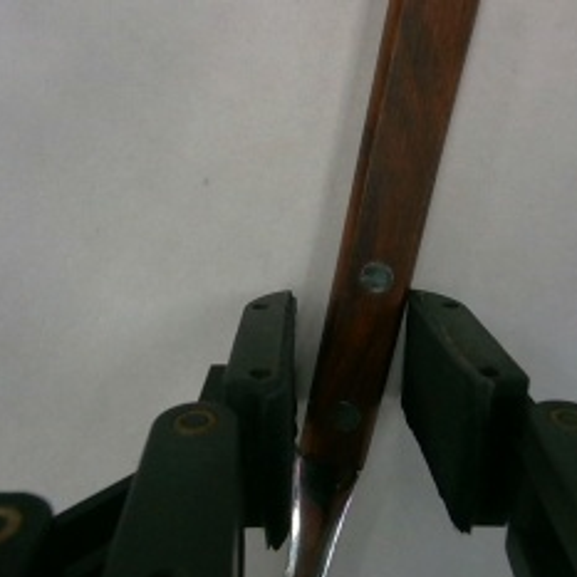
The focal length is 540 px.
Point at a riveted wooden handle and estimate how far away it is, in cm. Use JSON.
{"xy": [402, 149], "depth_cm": 8.6}
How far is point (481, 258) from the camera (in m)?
0.109
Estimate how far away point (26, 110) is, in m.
0.105
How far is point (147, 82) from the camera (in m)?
0.105
